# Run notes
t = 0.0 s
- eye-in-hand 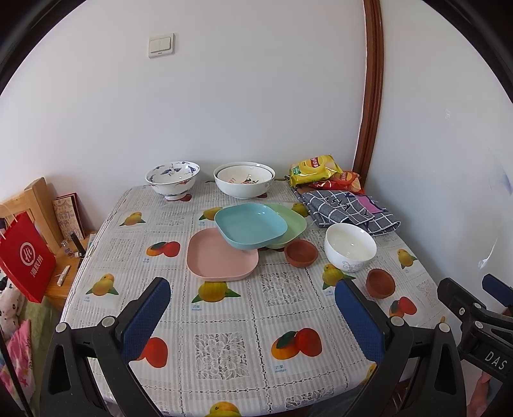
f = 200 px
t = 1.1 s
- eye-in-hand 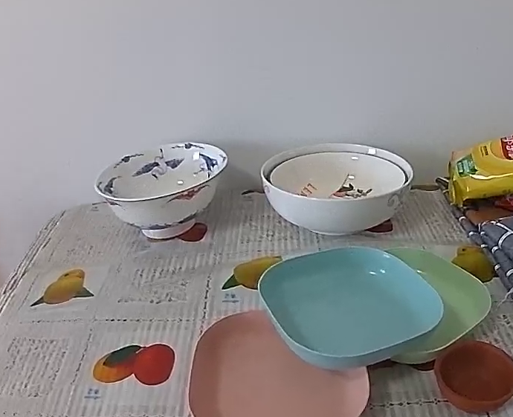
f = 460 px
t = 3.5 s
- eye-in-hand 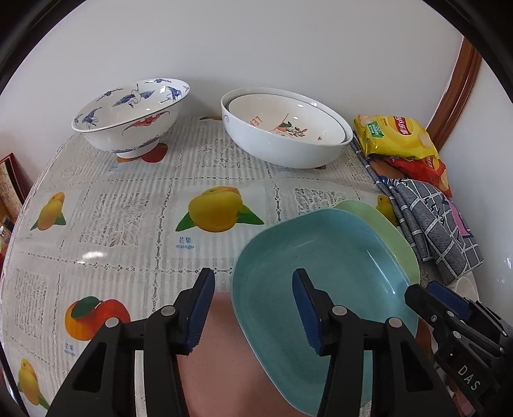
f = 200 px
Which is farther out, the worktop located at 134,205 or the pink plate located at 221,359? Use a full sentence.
Ranking the worktop located at 134,205 and the pink plate located at 221,359 by depth, the farther comes out as the worktop.
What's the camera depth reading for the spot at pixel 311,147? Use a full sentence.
The spot at pixel 311,147 sits 19.9 centimeters from the camera.
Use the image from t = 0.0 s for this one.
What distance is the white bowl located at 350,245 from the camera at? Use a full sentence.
The distance from the camera to the white bowl located at 350,245 comes out to 42.2 centimeters.
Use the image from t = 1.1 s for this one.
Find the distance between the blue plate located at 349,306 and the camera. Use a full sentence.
The depth of the blue plate located at 349,306 is 39.1 centimeters.
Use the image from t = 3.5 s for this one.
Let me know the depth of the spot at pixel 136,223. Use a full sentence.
The distance from the camera to the spot at pixel 136,223 is 18.1 centimeters.
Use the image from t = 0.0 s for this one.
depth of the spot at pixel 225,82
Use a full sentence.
Looking through the camera, the spot at pixel 225,82 is about 53.8 centimeters away.
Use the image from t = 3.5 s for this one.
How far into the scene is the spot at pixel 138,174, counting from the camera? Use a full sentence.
The spot at pixel 138,174 has a depth from the camera of 22.0 centimeters.
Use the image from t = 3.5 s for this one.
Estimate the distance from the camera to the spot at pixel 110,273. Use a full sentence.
From where the picture was taken, the spot at pixel 110,273 is about 14.8 centimeters away.
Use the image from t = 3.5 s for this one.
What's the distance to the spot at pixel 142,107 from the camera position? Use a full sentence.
From where the picture was taken, the spot at pixel 142,107 is about 26.0 centimeters away.
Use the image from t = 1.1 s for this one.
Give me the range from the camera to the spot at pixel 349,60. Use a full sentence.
In camera coordinates, the spot at pixel 349,60 has a depth of 64.5 centimeters.
